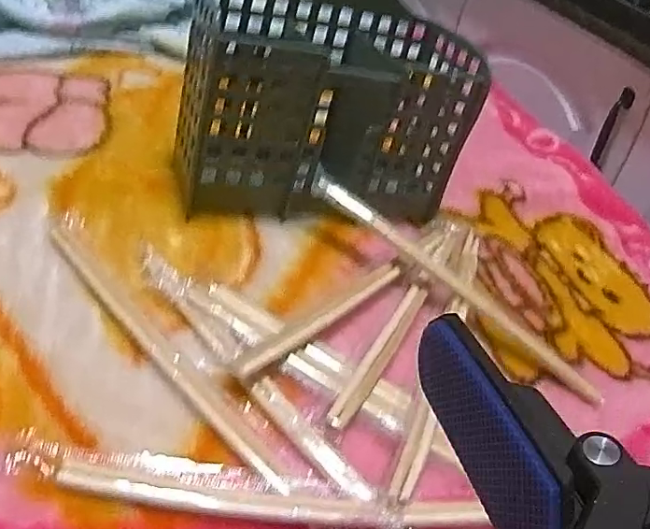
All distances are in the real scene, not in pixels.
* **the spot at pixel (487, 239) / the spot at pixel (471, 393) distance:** 32.0 centimeters
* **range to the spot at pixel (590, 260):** 43.0 centimeters
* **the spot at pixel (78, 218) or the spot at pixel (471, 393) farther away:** the spot at pixel (78, 218)
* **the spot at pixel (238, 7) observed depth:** 32.1 centimeters
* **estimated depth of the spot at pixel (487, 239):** 40.5 centimeters
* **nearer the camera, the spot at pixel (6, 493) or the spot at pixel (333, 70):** the spot at pixel (6, 493)
